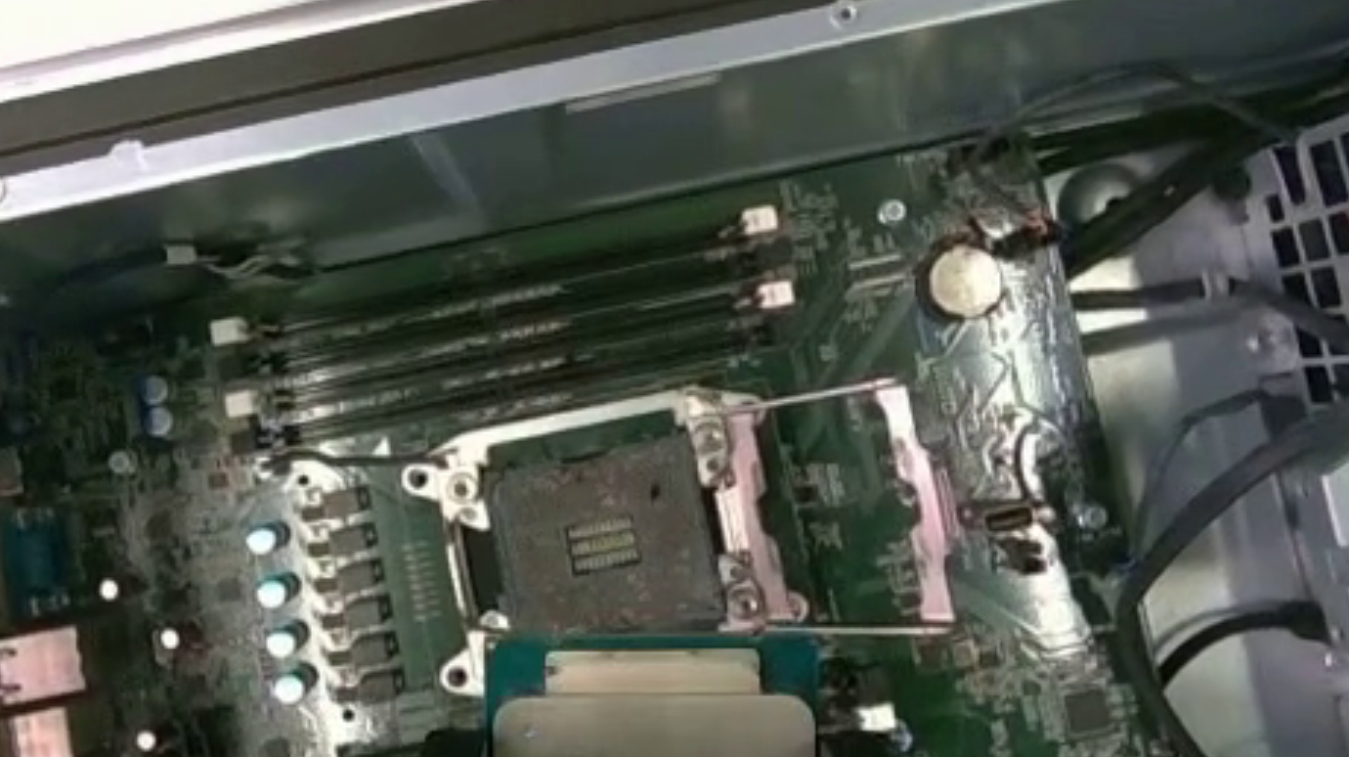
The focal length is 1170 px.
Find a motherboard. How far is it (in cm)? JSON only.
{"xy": [781, 406], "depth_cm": 32.6}
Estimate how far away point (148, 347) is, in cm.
33.1
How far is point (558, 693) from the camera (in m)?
0.15
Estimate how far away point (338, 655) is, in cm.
32.3
